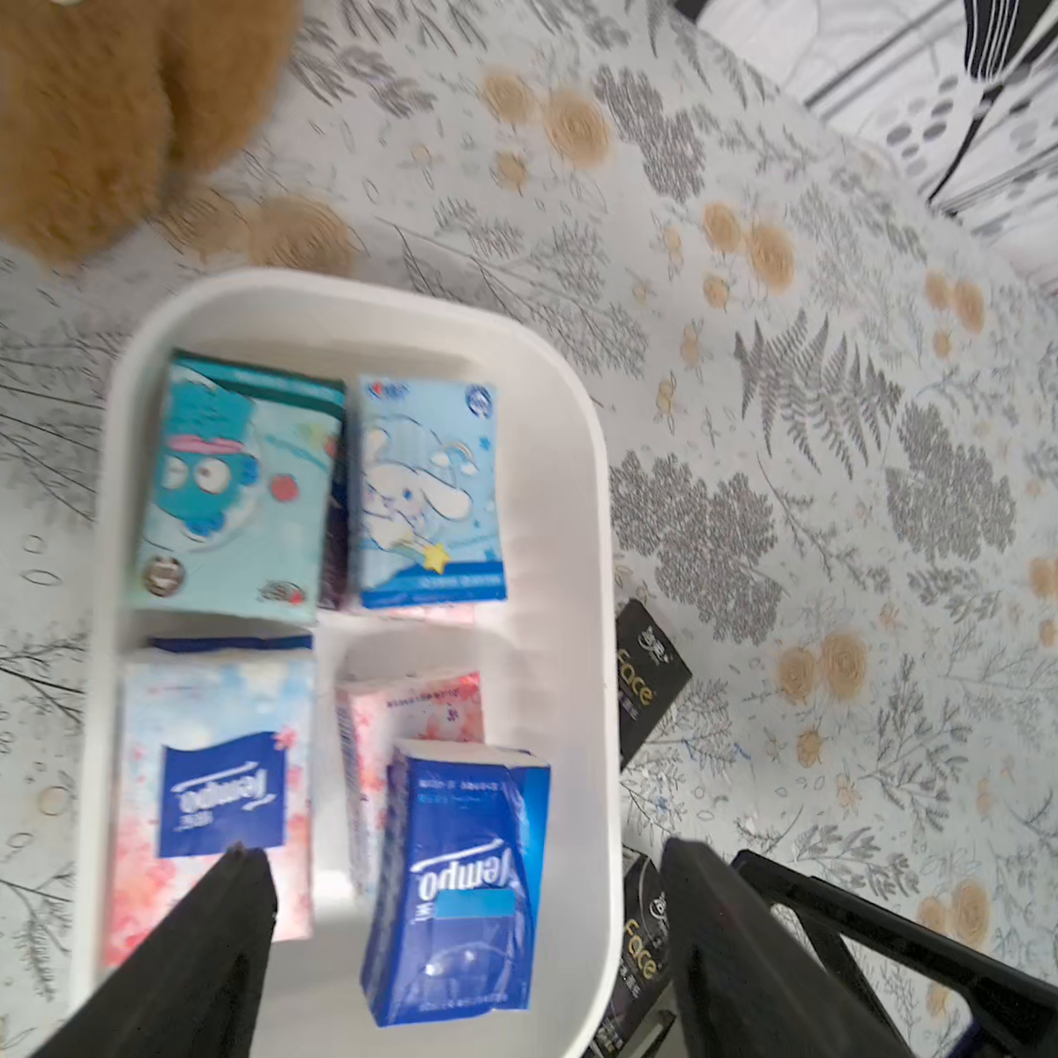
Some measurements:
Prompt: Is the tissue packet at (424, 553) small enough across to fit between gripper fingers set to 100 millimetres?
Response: yep

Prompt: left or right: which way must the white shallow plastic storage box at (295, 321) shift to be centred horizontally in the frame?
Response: right

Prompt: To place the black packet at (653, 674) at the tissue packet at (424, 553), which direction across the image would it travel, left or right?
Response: left

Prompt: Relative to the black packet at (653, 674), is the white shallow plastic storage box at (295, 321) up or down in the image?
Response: up

